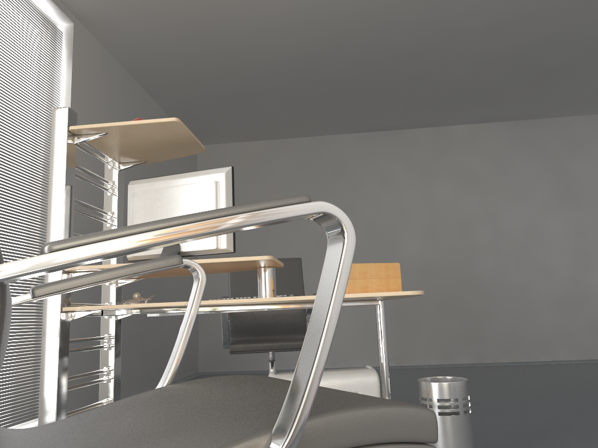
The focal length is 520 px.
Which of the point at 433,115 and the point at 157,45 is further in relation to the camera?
the point at 433,115

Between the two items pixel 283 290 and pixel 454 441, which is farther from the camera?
pixel 283 290

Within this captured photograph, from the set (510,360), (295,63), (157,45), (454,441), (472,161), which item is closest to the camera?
(454,441)

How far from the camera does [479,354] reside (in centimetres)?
613

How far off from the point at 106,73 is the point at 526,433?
4.09 metres

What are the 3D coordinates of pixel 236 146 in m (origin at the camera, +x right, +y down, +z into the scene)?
(-0.83, -1.04, 6.92)

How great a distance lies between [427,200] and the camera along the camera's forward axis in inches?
257

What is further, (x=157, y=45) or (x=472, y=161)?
(x=472, y=161)

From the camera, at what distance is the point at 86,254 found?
1.48ft

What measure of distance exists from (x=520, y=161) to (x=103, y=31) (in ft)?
16.3

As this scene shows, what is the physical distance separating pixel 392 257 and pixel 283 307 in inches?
176

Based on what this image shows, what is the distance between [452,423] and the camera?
208cm

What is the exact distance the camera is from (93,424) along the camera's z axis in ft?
2.54

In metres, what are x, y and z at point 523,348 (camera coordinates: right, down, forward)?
(2.64, 1.47, 6.09)

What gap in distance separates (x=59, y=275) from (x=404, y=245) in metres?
4.95

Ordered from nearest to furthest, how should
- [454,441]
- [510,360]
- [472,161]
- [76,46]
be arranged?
1. [454,441]
2. [76,46]
3. [510,360]
4. [472,161]

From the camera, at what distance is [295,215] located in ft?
1.81

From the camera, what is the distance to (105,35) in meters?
4.24

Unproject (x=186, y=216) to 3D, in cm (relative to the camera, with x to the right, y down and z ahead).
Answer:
(-11, -1, 50)

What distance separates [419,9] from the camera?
13.3 ft

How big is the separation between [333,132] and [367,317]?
239 cm

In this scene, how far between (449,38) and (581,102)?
2.54 m

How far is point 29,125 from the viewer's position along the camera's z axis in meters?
3.42
